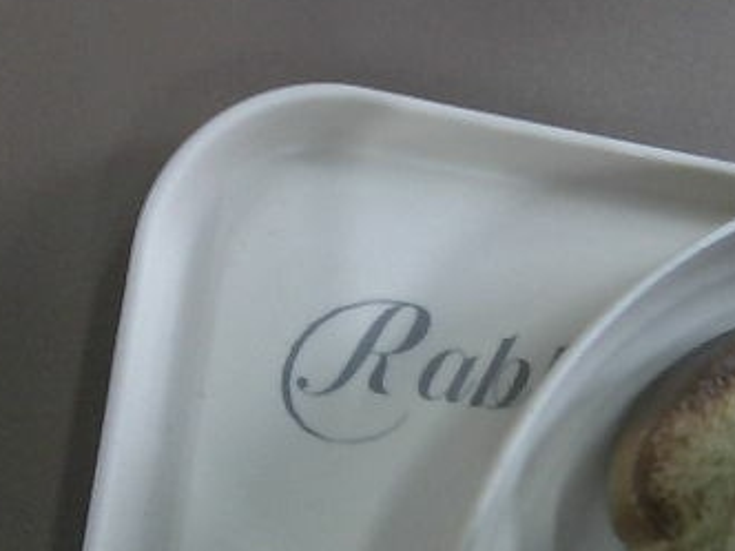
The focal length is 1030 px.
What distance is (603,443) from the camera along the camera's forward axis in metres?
0.188

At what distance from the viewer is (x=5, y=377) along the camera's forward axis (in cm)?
17.8

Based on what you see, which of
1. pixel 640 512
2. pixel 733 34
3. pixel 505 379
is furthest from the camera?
pixel 733 34

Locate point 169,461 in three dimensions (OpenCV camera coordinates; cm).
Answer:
(-3.4, 3.2, 18.0)

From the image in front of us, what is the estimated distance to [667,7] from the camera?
216mm

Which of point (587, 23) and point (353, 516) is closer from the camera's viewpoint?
point (353, 516)

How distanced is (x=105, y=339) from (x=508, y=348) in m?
0.075

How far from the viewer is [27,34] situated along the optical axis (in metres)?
0.186

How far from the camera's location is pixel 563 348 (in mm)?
200

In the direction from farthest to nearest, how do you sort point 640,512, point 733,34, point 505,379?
point 733,34 → point 505,379 → point 640,512

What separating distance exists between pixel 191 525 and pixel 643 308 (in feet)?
0.295

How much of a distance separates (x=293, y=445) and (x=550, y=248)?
6.3 centimetres

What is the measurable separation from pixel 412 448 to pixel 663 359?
0.049 metres

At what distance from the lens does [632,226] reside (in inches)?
8.10

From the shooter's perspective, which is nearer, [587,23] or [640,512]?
[640,512]

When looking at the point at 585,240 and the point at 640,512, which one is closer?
the point at 640,512

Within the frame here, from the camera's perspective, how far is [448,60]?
203 mm

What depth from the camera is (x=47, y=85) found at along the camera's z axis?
0.609 ft

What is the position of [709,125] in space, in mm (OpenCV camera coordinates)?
(72, -32, 215)

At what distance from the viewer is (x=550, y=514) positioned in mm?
186

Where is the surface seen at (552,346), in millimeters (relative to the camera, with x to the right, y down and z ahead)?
(36, 14, 199)

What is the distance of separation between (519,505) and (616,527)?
1.8cm

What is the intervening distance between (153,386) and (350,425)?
3.6 centimetres
